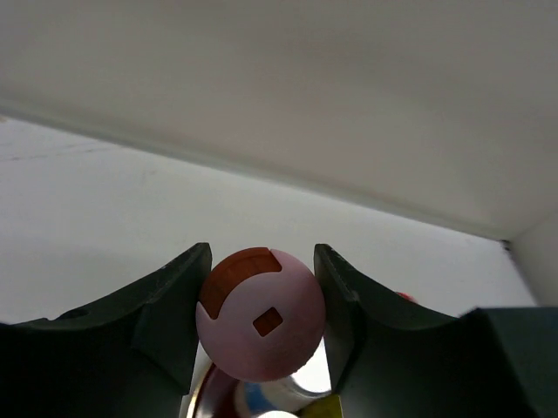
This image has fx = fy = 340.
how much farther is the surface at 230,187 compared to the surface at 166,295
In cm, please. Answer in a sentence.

From the viewpoint, the surface at 230,187 is farther than the surface at 166,295 by approximately 50.7 centimetres.

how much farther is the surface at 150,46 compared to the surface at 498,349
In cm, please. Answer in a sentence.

From the viewpoint, the surface at 150,46 is farther than the surface at 498,349 by approximately 46.2 centimetres.

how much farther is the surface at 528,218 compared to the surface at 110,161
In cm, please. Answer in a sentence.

From the viewpoint, the surface at 528,218 is farther than the surface at 110,161 by approximately 21.9 centimetres.

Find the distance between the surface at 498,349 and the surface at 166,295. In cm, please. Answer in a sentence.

Measured in 3D, the distance from the surface at 498,349 to the surface at 166,295 is 7.6 centimetres.

